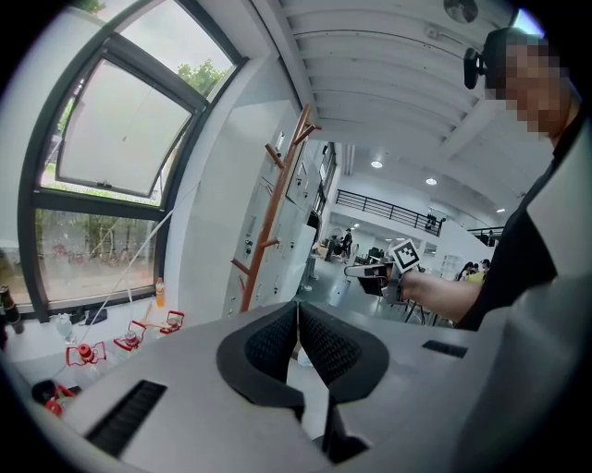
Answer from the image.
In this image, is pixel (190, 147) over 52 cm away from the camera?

Yes.

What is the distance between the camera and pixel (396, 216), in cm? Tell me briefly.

Pixel (396, 216) sits 563.0 cm from the camera.

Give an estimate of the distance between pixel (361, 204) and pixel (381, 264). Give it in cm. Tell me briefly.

The distance from pixel (361, 204) to pixel (381, 264) is 657.0 cm.

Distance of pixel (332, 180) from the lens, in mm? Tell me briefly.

The distance between the lens and pixel (332, 180) is 6126 mm.

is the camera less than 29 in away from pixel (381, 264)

Yes.

